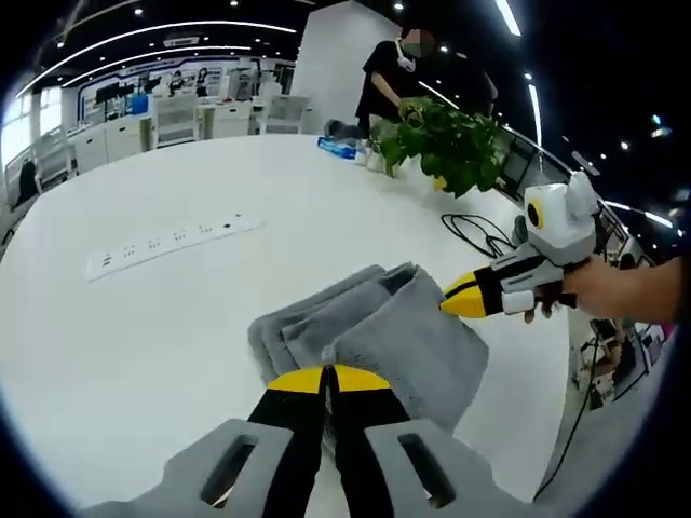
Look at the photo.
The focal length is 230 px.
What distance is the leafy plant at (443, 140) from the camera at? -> approximately 45.5 centimeters
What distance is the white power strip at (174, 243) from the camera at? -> approximately 26.1 centimeters
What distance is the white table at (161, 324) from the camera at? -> approximately 17.6 centimeters
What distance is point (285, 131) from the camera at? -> approximately 224.1 centimeters
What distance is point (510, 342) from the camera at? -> approximately 26.6 centimeters
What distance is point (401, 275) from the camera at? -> approximately 23.5 centimeters
